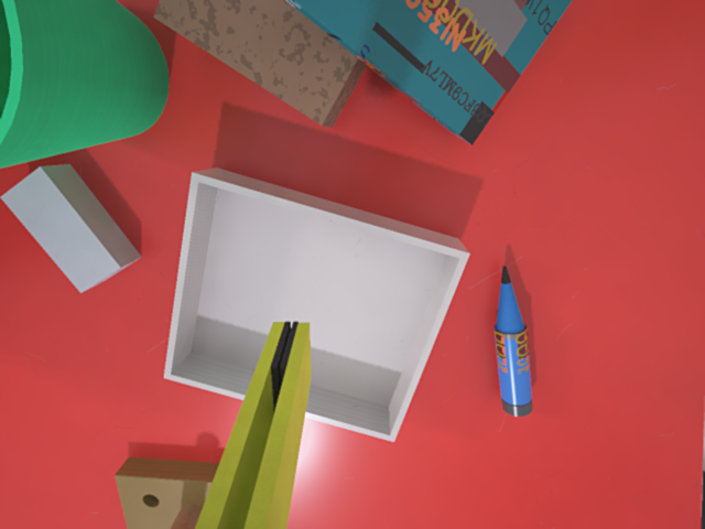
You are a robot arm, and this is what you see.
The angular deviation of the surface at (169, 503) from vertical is 90 degrees.
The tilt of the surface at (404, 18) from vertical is 57 degrees.
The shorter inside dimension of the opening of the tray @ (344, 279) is 0.108 metres.
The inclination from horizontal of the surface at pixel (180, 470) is 90 degrees.
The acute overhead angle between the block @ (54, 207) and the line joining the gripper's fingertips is 58 degrees.
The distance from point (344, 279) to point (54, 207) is 0.152 metres.
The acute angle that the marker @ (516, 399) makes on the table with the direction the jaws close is 77 degrees.
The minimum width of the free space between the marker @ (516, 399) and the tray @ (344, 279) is 0.025 metres.
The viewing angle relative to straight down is 19 degrees.
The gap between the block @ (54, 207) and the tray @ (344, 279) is 0.034 metres.
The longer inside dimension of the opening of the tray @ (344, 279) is 0.126 metres.
